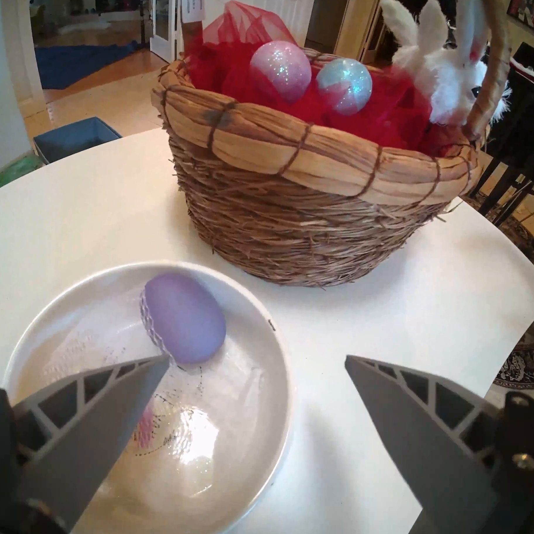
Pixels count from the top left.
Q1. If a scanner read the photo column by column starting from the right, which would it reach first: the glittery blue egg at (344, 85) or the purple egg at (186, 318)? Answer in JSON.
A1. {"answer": "the glittery blue egg"}

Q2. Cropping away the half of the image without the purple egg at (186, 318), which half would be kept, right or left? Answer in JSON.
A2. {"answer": "left"}

